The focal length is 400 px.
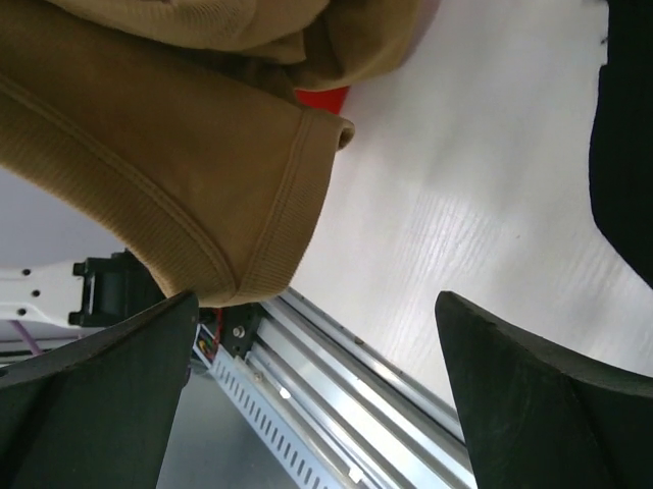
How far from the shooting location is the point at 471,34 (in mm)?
297

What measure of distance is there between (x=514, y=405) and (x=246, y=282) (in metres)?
0.105

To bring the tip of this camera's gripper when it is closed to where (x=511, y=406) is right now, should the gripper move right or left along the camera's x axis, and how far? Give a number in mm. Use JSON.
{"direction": "right", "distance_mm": 47}

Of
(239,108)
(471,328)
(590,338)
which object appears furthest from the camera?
(590,338)

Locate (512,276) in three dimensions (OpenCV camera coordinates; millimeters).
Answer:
(122, 19, 260)

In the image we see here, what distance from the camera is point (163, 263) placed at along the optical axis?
14.4 centimetres

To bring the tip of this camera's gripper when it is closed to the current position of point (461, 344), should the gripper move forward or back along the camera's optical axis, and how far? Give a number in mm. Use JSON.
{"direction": "back", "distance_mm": 24}

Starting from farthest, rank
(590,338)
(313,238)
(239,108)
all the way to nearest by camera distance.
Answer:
(313,238)
(590,338)
(239,108)

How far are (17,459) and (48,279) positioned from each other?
37.0cm

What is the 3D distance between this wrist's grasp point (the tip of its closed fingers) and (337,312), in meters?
0.218

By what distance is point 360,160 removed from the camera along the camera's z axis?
0.361m

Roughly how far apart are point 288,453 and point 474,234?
274 mm

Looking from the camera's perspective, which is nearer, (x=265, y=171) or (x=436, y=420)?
(x=265, y=171)

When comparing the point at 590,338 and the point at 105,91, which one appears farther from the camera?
the point at 590,338

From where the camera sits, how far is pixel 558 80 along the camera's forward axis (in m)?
0.251

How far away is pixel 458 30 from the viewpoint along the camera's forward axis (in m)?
0.305

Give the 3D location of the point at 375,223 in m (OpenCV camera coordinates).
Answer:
(0.042, -0.021, 0.343)

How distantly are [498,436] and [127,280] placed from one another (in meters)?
0.374

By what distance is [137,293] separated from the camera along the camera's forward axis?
39.2cm

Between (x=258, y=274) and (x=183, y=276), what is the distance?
0.098 ft

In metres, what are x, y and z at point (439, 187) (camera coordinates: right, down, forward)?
(0.086, -0.046, 0.304)

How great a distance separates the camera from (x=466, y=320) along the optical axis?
122 mm

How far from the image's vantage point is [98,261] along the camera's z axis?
383 mm

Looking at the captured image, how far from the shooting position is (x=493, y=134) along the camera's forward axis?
0.912 feet

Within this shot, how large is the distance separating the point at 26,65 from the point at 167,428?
119 millimetres

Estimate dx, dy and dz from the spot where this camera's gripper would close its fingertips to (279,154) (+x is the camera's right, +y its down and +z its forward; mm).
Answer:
(-16, -60, 19)

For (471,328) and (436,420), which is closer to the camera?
(471,328)
